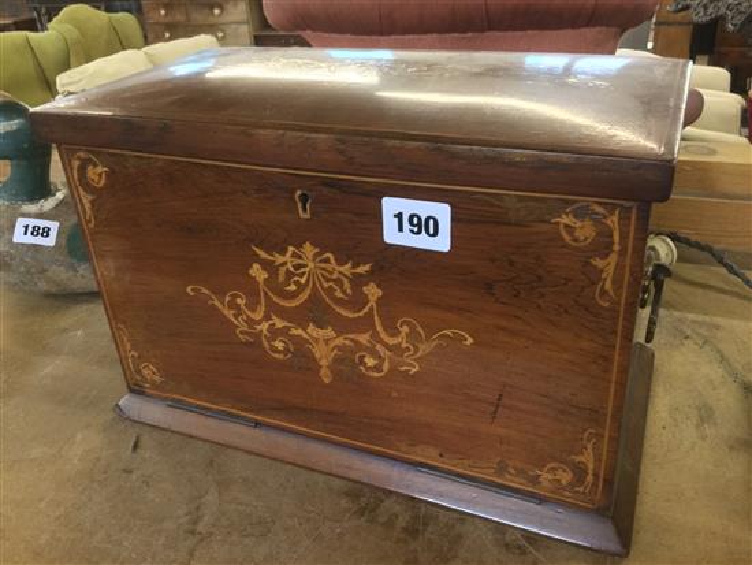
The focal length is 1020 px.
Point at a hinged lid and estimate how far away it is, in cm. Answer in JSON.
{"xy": [401, 97], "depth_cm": 58.8}
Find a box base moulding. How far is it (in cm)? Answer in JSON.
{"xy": [424, 476], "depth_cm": 65.9}
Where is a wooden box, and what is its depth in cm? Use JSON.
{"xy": [367, 311], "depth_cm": 61.4}
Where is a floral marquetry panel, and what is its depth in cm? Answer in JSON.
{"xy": [375, 312], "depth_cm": 61.2}
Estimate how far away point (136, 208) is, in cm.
64.6
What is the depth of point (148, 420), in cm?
73.6
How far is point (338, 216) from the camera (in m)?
0.589
